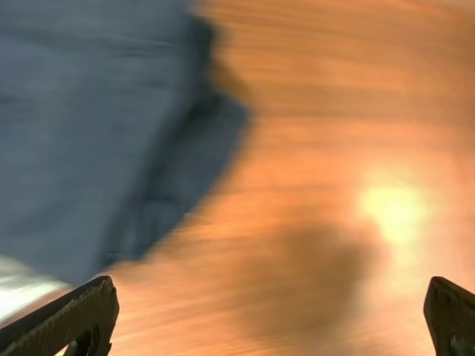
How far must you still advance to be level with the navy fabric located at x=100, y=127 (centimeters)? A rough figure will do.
Close to 26 cm.

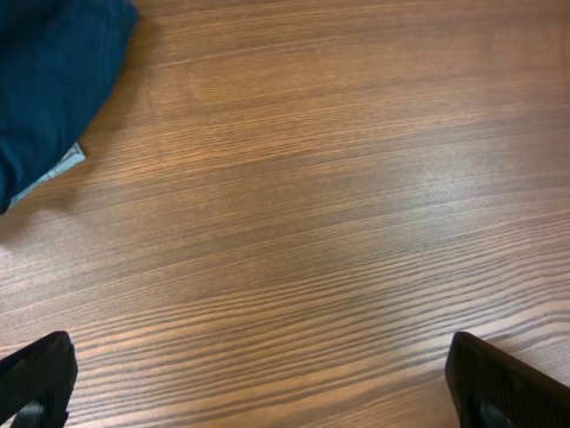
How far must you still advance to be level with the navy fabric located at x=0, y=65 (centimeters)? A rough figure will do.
Close to 20 cm.

